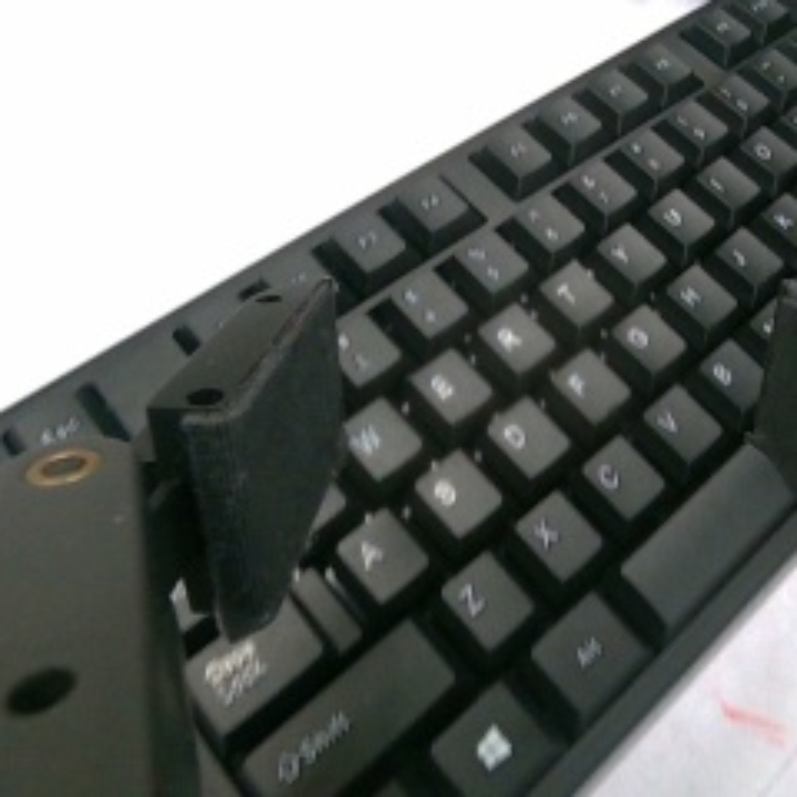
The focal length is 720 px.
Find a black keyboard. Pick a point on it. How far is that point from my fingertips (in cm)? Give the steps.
Where the fingertips would meet: at (537, 367), depth ≈ 10.8 cm
Black keyboard: at (559, 523), depth ≈ 14.2 cm
Ahead = object depth - fingertip depth = 14.2 - 10.8 = 3.4 cm
Right of the fingertips ≈ 0.6 cm
Down from the fingertips ≈ 2.9 cm
Total distance = sqrt(ahead^2 + right^2 + down^2) = sqrt(3.4^2 + 0.6^2 + 2.9^2) = 4.5 cm
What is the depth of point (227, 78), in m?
0.216
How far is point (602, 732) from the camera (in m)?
0.131
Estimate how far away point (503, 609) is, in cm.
13.4
